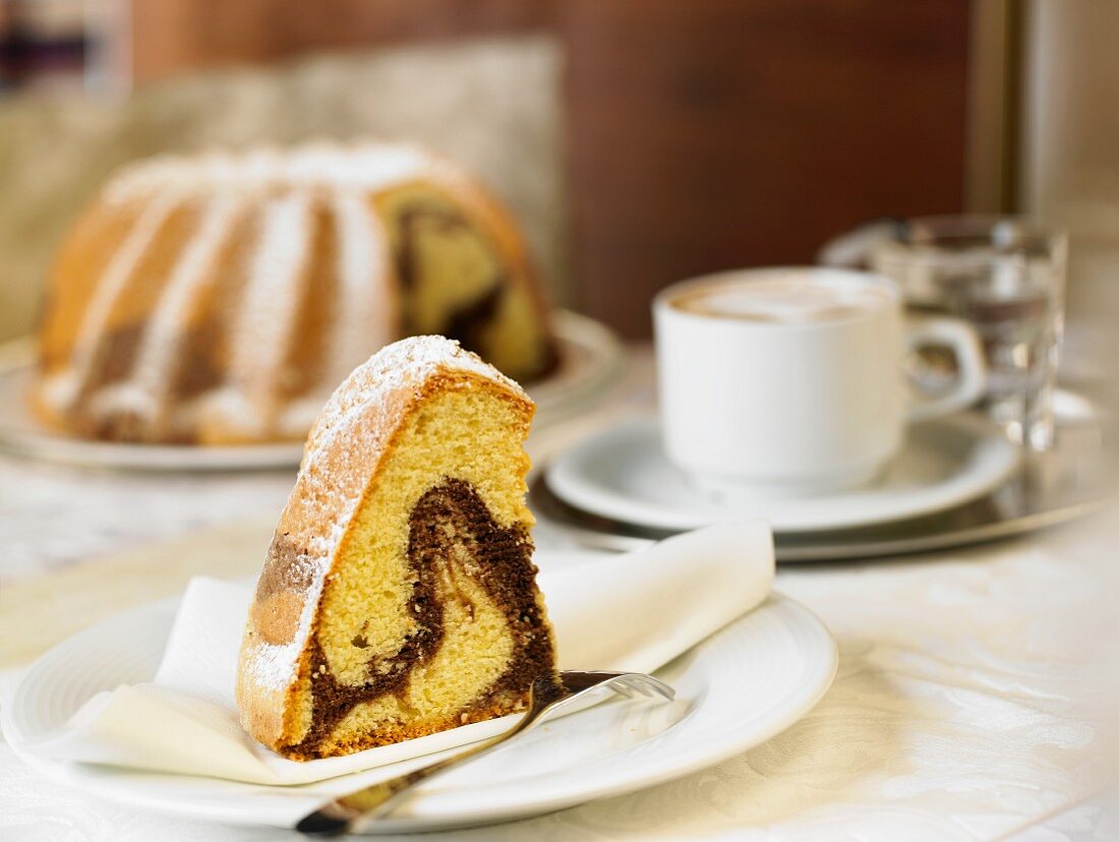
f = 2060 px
Of the two, the white coffee cup at (794, 379) and the silver fork at (403, 784), the one nearest the camera is the silver fork.
The estimate for the length of the folded napkin at (581, 617) is 204 millimeters.
From the image, the width of the white coffee cup at (794, 379) is estimated at 75 millimeters.
